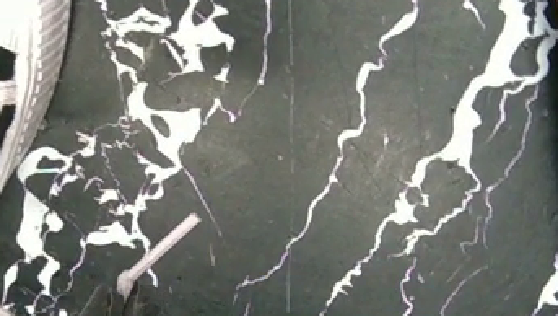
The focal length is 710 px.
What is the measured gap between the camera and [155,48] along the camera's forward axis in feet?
0.797

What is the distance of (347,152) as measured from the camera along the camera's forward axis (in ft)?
0.848

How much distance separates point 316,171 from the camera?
261mm

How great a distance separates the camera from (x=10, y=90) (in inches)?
8.41

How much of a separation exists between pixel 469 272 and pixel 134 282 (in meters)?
0.129

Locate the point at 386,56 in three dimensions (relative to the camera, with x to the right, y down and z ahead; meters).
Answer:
(0.034, -0.033, 0.246)

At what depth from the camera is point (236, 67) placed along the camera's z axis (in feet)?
0.807

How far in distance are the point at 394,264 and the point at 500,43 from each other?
0.087m

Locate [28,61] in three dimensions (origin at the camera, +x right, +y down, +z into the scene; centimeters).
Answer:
(-7.8, -3.0, 21.3)

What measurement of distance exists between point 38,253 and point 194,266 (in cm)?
6.3

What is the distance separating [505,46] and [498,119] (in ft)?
0.081

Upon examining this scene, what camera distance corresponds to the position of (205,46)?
0.243 metres

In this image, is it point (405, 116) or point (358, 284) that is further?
point (358, 284)

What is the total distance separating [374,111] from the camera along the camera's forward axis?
25.3 centimetres

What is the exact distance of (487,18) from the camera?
243 millimetres

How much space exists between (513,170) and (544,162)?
0.010 m

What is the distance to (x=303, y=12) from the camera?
24.0cm

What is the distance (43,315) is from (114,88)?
0.105 m

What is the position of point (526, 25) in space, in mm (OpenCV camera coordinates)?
(77, -41, 244)

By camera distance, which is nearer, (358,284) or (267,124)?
(267,124)
